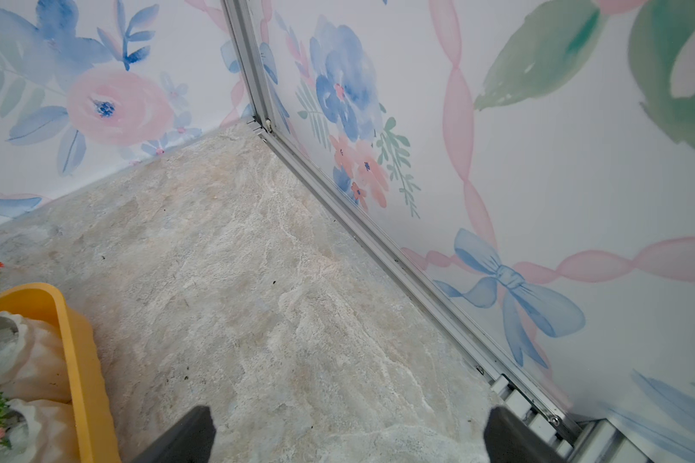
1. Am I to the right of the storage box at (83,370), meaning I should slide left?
yep
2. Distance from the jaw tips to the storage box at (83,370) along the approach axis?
around 0.157 metres
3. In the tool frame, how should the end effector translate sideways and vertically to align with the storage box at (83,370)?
left 0.284 metres and down 0.147 metres
